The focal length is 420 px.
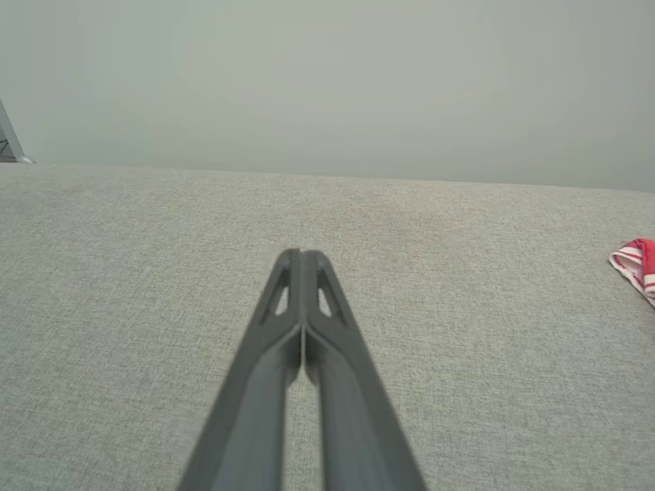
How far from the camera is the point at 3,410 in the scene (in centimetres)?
21.7

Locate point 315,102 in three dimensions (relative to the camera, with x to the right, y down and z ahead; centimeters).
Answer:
(-1.9, -21.5, 61.7)

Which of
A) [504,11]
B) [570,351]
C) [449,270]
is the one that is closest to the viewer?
[570,351]

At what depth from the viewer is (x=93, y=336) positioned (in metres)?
0.26

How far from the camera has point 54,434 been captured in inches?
8.21

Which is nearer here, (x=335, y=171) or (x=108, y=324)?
(x=108, y=324)

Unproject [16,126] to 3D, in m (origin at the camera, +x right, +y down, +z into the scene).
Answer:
(-0.609, -0.232, 0.739)

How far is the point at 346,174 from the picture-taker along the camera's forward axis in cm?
68.3

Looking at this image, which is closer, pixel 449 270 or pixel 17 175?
pixel 449 270

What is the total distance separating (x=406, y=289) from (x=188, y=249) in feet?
0.57

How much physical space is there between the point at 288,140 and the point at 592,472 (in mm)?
563

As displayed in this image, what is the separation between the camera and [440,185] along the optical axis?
0.46 metres

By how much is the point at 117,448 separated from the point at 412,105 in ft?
1.79

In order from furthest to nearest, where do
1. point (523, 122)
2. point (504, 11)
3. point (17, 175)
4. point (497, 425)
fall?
point (523, 122) > point (504, 11) > point (17, 175) > point (497, 425)

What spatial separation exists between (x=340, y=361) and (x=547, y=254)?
0.32 m

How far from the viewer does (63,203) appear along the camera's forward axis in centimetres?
39.2

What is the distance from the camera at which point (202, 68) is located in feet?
2.00

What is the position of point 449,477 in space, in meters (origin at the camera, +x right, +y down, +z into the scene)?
(0.056, 0.107, 0.203)

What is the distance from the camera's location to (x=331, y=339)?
3.09 inches

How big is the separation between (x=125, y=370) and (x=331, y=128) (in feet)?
1.60

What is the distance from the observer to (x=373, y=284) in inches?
11.94

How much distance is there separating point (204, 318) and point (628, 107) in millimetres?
599

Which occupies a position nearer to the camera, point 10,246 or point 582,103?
point 10,246
